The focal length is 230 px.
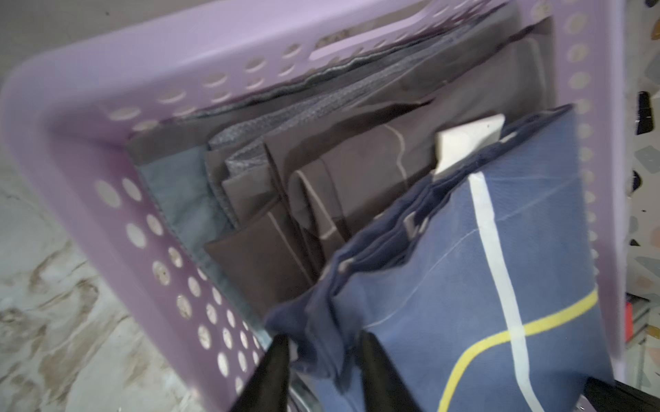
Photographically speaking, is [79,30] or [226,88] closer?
[226,88]

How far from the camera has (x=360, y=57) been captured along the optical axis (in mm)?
112

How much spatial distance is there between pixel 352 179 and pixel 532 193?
3.46 inches

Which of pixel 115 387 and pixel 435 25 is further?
pixel 115 387

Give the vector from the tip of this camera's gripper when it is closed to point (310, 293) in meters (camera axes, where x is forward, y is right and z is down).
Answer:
(0.000, -0.007, -0.018)

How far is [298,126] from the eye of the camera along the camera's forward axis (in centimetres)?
9.8

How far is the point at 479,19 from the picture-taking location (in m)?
0.118

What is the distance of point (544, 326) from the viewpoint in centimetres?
14.0

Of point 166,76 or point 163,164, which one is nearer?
point 166,76

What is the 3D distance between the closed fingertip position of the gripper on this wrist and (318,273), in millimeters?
26

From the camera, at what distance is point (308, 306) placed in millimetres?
93

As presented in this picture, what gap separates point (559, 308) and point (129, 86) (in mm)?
222

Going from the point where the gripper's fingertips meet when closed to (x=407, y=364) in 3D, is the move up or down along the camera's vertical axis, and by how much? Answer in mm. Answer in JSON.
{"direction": "down", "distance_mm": 19}

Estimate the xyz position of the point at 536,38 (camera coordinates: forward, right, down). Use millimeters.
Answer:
(106, 96, -74)

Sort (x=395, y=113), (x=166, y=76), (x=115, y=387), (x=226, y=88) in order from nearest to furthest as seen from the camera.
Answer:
(x=166, y=76), (x=226, y=88), (x=395, y=113), (x=115, y=387)

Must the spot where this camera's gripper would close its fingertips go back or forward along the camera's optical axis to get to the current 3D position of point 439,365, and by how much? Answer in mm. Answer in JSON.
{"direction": "forward", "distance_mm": 27}

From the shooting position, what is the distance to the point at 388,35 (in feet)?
0.343

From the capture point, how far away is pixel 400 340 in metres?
0.107

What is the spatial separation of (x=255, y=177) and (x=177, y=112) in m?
0.034

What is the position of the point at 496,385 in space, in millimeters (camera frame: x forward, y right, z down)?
(147, 108, 105)

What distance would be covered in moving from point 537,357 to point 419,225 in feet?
0.434

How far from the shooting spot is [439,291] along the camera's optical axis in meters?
0.112

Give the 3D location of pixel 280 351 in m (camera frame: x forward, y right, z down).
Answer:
(0.081, -0.016, 0.046)

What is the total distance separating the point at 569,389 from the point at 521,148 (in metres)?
0.170

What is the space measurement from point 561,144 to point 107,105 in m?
0.172

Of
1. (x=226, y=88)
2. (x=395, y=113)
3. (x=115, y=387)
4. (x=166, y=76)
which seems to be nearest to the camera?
(x=166, y=76)

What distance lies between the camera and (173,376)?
0.507 feet
